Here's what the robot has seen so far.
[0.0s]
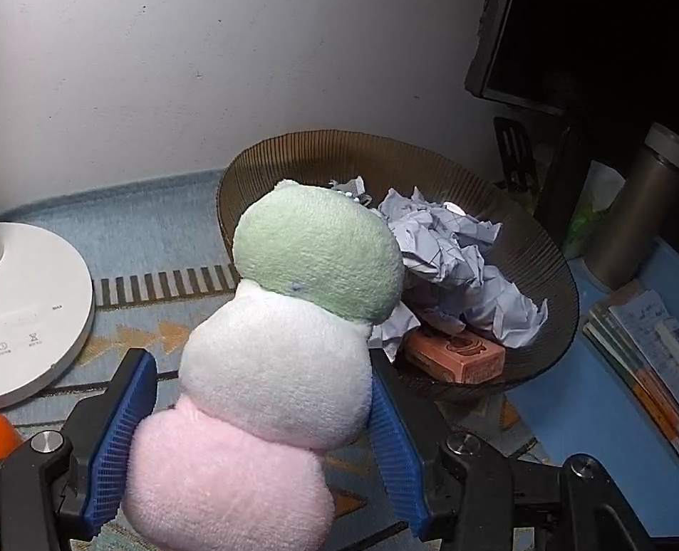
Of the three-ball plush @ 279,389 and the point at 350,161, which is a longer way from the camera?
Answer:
The point at 350,161.
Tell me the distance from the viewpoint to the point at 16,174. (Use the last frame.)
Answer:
About 10.1 inches.
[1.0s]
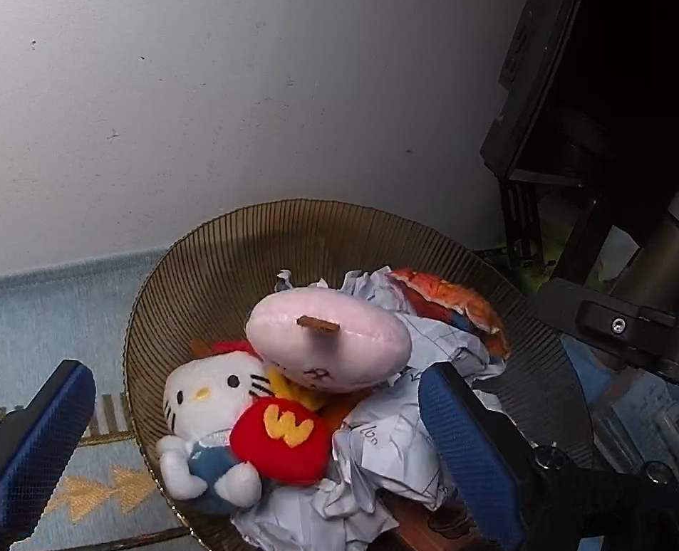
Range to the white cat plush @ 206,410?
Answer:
About 6.3 inches.
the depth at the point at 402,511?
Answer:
About 7.7 inches.
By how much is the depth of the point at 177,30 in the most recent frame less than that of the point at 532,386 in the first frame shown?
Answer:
5.3 inches.
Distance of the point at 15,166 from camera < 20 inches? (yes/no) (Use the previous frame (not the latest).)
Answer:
Yes.
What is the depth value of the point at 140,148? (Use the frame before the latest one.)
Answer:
About 12.0 inches.
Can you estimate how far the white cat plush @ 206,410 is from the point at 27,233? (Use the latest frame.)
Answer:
About 6.2 inches.
